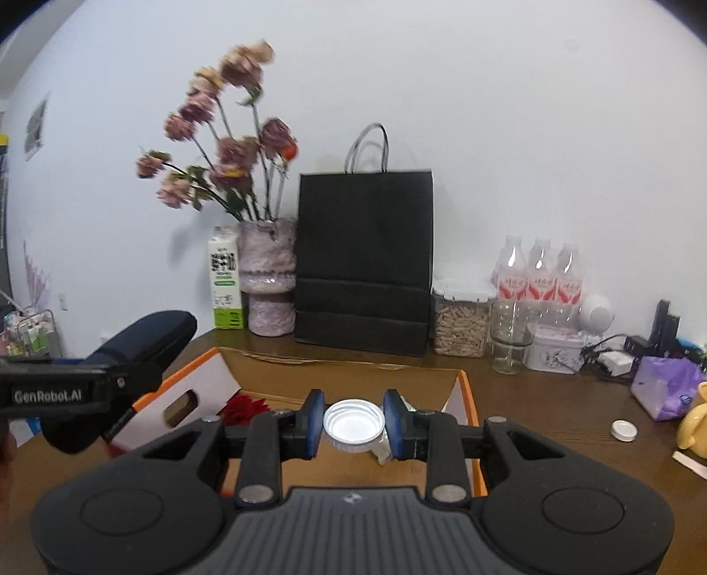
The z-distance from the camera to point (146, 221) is 0.842 meters.
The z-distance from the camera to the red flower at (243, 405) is 0.381 meters.
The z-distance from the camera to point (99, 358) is 0.166 meters.
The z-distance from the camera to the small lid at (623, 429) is 0.314 meters.
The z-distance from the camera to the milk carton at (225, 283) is 0.693 meters.
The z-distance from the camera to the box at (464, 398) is 0.324 meters.
